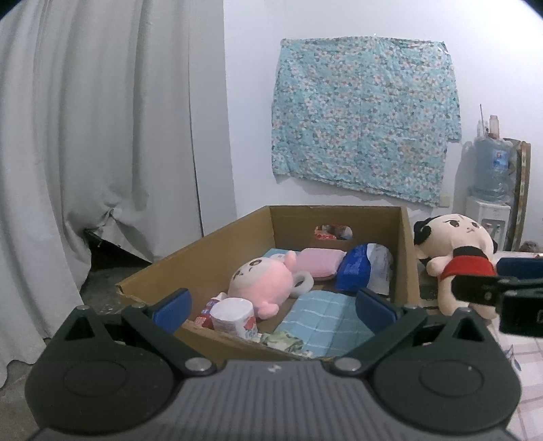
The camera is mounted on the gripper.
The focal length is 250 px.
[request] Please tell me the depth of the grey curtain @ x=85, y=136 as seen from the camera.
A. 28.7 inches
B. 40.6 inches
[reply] B.
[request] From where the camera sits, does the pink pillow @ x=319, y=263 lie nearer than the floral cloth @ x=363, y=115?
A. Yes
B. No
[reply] A.
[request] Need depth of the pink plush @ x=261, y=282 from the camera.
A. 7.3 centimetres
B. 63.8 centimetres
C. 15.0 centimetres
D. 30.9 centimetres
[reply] D.
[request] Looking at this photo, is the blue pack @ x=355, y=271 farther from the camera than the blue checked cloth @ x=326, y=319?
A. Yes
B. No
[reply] A.
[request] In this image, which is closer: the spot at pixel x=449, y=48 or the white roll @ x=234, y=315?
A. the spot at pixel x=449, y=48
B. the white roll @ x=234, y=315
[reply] B.
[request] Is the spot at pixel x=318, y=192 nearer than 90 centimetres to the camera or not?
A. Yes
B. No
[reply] B.
